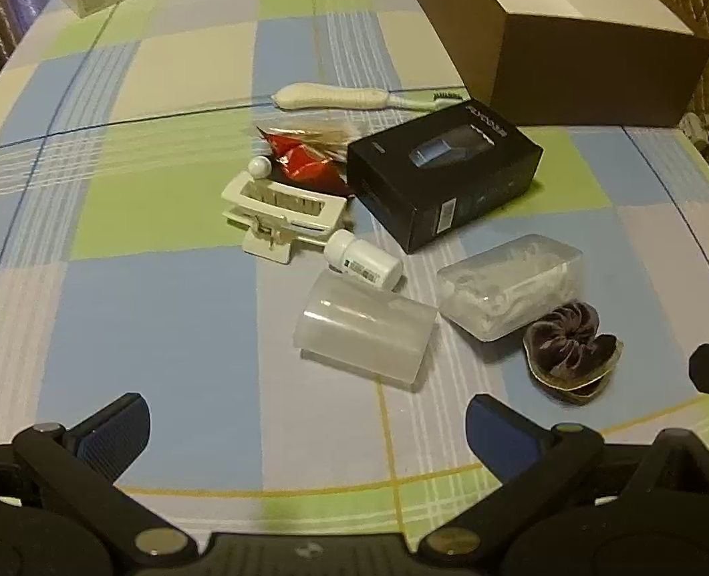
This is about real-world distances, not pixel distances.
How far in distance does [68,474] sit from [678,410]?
0.345 m

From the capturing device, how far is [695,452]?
0.255ft

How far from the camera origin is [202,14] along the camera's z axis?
21.83 inches

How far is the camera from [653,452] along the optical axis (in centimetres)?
8.1

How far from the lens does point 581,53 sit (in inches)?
14.41

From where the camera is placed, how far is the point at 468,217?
0.355m

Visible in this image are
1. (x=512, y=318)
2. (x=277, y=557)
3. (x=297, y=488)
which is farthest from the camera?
(x=512, y=318)

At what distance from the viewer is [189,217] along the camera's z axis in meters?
0.364

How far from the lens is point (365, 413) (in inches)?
11.07

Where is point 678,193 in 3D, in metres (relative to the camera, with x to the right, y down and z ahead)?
(0.309, -0.086, 0.395)

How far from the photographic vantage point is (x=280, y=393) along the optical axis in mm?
287

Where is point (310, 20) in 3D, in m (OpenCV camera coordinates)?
(-0.048, -0.322, 0.540)

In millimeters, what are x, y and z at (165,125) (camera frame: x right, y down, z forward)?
(-176, -153, 429)

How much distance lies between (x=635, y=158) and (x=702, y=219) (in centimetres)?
9.0

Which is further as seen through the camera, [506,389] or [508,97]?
[508,97]

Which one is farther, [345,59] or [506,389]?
[345,59]

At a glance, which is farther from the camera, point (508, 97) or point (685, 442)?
point (508, 97)

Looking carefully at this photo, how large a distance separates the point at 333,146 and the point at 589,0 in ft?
1.604

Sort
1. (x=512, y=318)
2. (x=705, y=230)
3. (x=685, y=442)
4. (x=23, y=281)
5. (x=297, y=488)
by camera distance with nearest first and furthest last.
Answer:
(x=685, y=442), (x=297, y=488), (x=512, y=318), (x=23, y=281), (x=705, y=230)

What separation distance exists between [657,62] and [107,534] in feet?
1.696

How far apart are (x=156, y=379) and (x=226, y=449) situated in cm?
6.6

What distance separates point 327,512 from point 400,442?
2.22 inches

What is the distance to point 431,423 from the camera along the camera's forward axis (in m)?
0.278
